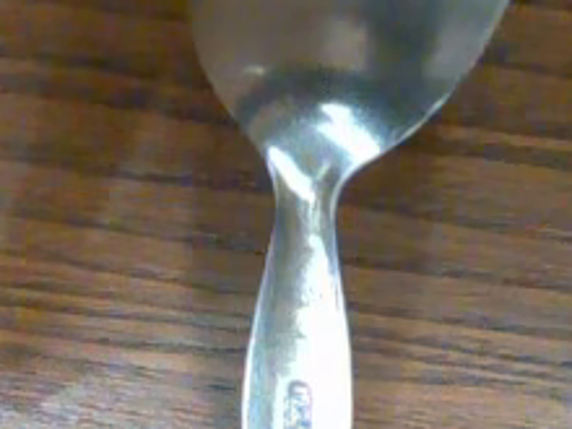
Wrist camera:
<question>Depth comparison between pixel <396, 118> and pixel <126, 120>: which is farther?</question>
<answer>pixel <126, 120></answer>
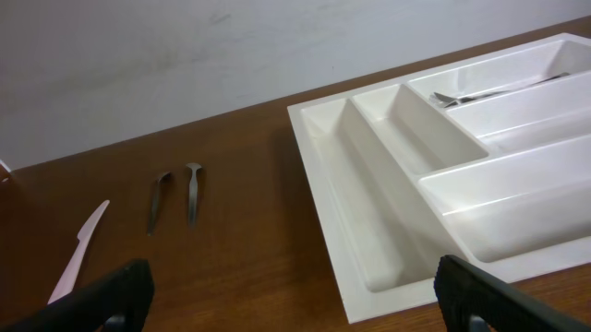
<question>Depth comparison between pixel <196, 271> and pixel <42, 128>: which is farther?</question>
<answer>pixel <42, 128></answer>
